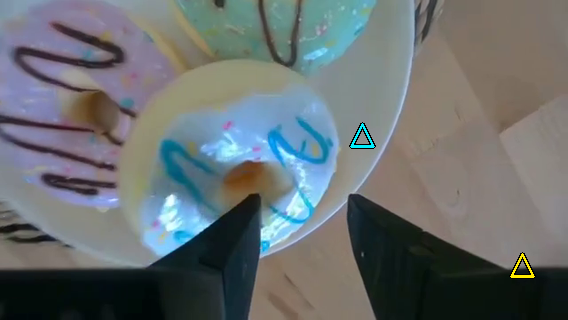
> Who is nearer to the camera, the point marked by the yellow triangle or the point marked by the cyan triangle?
the point marked by the cyan triangle
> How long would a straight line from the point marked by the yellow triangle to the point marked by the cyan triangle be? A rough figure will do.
approximately 0.14 m
